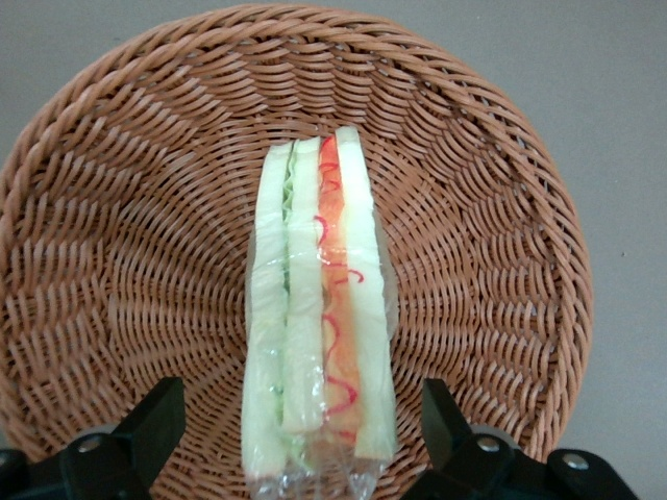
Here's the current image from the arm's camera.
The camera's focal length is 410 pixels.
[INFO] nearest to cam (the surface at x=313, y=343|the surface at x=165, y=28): The surface at x=313, y=343
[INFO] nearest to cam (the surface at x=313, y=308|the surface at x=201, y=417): The surface at x=313, y=308
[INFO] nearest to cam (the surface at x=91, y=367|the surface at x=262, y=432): The surface at x=262, y=432
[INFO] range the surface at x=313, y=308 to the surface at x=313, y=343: 0.5 inches
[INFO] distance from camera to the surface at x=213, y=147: 8.6 inches
